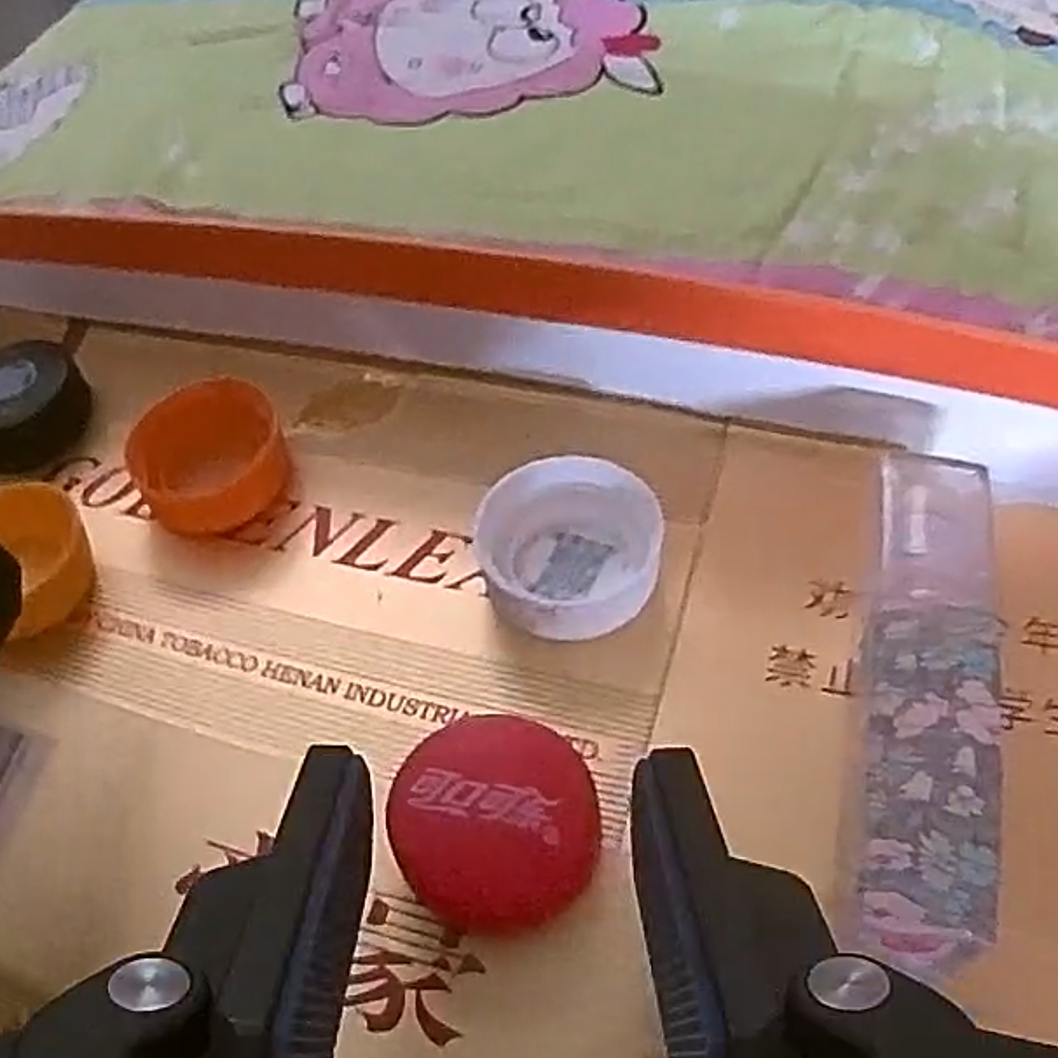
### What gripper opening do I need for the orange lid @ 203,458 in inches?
1.1

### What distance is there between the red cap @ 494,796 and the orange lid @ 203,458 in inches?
3.7

